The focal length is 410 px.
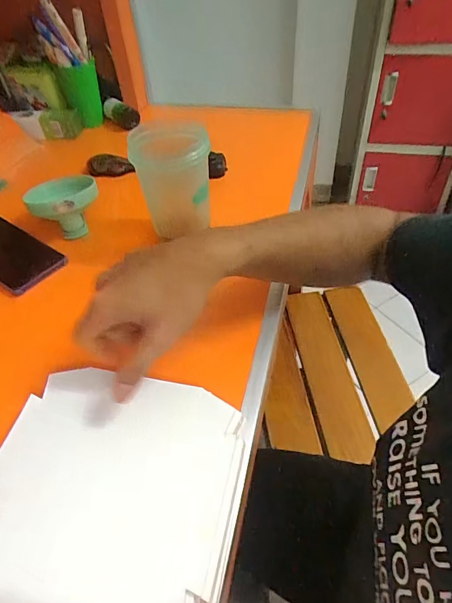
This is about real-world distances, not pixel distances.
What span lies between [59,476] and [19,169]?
579 millimetres

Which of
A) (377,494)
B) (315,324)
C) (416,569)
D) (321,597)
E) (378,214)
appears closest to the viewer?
(416,569)

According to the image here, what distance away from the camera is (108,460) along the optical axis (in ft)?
1.098

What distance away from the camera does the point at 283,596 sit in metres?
0.573

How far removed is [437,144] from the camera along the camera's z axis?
4.956 ft

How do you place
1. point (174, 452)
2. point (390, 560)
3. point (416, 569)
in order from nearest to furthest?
point (416, 569) < point (390, 560) < point (174, 452)

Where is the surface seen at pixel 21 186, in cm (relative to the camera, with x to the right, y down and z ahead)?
(-33.7, -18.8, 68.1)

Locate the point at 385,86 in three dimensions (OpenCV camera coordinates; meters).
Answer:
(0.485, -0.654, 1.258)

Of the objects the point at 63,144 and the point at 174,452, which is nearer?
the point at 174,452

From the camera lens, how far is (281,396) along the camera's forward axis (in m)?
0.845

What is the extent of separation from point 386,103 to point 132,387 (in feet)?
4.486

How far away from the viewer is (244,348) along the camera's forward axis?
427 millimetres

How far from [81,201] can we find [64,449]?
0.322 m

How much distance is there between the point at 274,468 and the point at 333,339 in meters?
0.463

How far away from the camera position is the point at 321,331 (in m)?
1.032

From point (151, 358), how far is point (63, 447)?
100mm

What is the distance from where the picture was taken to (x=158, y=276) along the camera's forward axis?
317 mm

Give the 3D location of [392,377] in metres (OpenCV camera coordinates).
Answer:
(0.422, 0.191, 1.051)

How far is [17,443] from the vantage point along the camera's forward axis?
33.2 cm

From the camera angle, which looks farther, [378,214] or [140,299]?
[378,214]

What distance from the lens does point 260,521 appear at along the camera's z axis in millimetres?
635

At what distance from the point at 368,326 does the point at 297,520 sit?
514mm

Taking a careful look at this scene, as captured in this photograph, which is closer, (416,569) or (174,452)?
(416,569)
